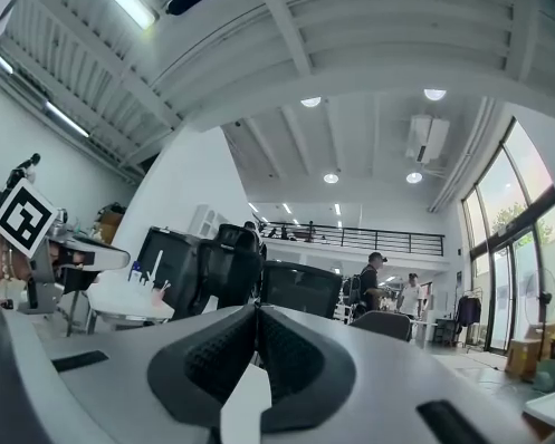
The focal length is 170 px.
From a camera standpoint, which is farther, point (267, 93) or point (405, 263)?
point (405, 263)

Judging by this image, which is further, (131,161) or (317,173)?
(317,173)

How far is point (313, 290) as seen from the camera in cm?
93.4

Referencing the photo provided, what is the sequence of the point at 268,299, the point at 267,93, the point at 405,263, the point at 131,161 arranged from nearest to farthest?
the point at 268,299
the point at 267,93
the point at 131,161
the point at 405,263

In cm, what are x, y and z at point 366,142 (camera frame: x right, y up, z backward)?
(296.9, 258.2, -492.8)

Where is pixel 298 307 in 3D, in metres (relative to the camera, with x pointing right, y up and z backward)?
(0.136, -0.518, -0.960)

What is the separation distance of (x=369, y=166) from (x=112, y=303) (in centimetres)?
717.6

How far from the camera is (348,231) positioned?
6.036m

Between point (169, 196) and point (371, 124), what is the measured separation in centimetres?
553.3

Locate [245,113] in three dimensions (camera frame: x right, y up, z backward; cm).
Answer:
(-31.2, 112.3, -151.6)

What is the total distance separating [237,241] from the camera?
1.115 m

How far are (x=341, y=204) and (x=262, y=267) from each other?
238.52 inches

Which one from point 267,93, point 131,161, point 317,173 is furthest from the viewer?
point 317,173

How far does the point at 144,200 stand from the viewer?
1360 millimetres

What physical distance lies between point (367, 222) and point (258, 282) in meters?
6.018

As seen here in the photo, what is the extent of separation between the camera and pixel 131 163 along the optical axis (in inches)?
112.37

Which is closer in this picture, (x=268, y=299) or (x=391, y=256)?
(x=268, y=299)

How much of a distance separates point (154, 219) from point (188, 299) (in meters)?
0.898

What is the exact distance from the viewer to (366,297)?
201.1 cm

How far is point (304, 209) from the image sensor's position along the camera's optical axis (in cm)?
700.8

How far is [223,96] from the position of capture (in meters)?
1.513

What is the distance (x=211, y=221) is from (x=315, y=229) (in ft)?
14.918

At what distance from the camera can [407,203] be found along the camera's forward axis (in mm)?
5437
